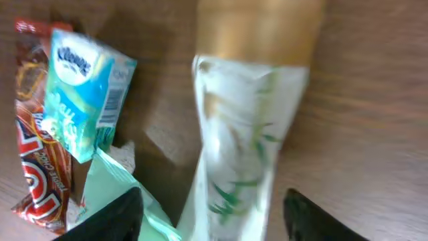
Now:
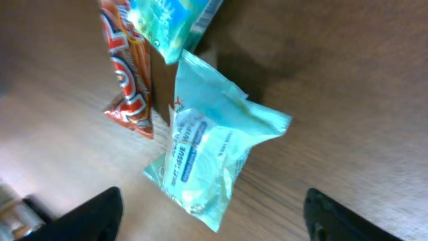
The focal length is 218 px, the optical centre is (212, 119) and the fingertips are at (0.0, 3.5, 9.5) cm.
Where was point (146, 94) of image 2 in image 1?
[62, 191]
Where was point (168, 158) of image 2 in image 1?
out of view
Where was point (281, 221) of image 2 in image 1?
out of view
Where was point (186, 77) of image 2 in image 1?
[97, 174]
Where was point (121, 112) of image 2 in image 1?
[28, 215]
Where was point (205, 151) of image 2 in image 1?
out of view
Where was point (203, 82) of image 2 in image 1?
[113, 181]
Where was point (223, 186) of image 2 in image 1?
out of view
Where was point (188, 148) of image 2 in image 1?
out of view
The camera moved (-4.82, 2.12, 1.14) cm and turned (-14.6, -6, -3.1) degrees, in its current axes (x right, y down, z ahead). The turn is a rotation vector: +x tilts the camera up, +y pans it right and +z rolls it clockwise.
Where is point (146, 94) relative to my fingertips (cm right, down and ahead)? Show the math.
Same point in image 1: (62, 191)
Lens distortion: small
Corrected for the turn = (62, 191) rotated by (14.6, 6, 3.1) degrees = (97, 124)
Shift in x = 97 - 146 = -49 px
Pixels from centre = 97 - 212 = -115 px
Depth = (focal length × move right - pixels from centre × move ahead) / shift = (218 × (-4.82) - (-115) × 1.14) / (-49) = (-1050.76 - (-131.1)) / (-49) = -919.66 / (-49) = 18.8 cm
Right of the camera = (x - centre x) × depth / focal length = (146 - 212) × 18.8 / 218 = -5.7 cm
Down from the camera = (y - centre y) × depth / focal length = (94 - 119) × 18.8 / 218 = -2.2 cm
From the fingertips = (right, down, depth) - fingertips = (-5.7, -2.2, 18.8) - (0.0, 3.5, 9.5) = (-5.7, -5.7, 9.3) cm
Between the fingers? no
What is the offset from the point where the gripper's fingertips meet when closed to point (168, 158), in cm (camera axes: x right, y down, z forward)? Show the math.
Same point in image 1: out of view, so can't triangulate
Estimated depth ≈ 15.2 cm
Right of the camera = (x - centre x) × depth / focal length = (168 - 212) × 15.2 / 218 = -3.1 cm
Down from the camera = (y - centre y) × depth / focal length = (158 - 119) × 15.2 / 218 = 2.7 cm
From the fingertips = (right, down, depth) - fingertips = (-3.1, 2.7, 15.2) - (0.0, 3.5, 9.5) = (-3.1, -0.8, 5.7) cm
Between the fingers? no
